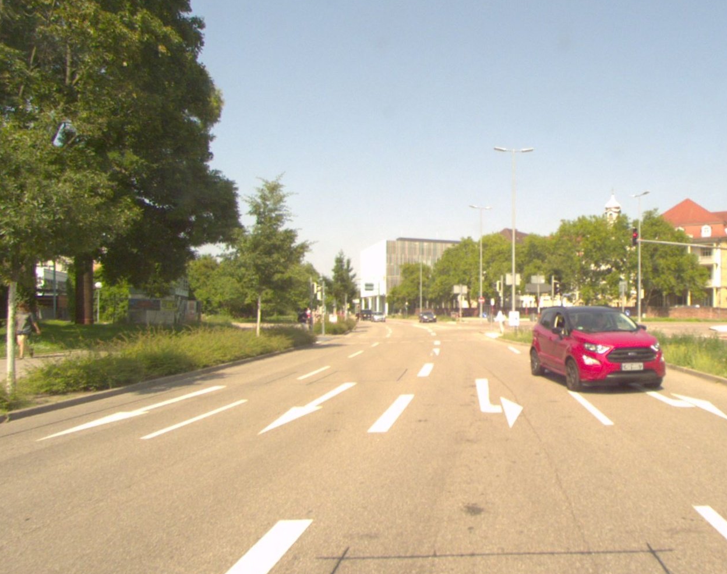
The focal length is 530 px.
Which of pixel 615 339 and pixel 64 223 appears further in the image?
pixel 64 223

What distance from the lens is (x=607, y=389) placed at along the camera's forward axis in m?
9.80

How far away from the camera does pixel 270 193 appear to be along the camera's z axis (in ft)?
74.7

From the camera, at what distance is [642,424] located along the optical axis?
672 centimetres

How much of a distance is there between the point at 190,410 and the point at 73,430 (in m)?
1.75

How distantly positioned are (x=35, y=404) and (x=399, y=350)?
43.8ft

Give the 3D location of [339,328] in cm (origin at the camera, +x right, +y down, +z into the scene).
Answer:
(-114, 286, 3739)

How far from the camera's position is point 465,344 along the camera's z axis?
23.9m

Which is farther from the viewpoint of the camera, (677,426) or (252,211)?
(252,211)

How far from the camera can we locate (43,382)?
38.8 ft

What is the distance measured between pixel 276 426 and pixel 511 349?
537 inches

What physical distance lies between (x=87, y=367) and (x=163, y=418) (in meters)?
3.52

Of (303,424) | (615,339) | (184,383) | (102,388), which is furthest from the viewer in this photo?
(184,383)

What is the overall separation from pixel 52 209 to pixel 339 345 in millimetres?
17070

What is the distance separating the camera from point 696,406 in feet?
25.3

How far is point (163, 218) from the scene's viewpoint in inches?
1010

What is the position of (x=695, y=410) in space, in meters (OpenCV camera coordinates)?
(5.29, 1.95, 7.41)

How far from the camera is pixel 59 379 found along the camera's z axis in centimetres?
1189

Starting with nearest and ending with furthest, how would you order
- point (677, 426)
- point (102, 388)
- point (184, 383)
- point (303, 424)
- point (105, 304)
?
point (677, 426), point (303, 424), point (102, 388), point (184, 383), point (105, 304)

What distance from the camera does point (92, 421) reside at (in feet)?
32.7

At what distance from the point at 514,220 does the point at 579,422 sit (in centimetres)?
2871

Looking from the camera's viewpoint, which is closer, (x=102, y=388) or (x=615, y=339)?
(x=615, y=339)

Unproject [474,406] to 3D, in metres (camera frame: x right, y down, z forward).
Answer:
(2.00, 2.08, 8.94)
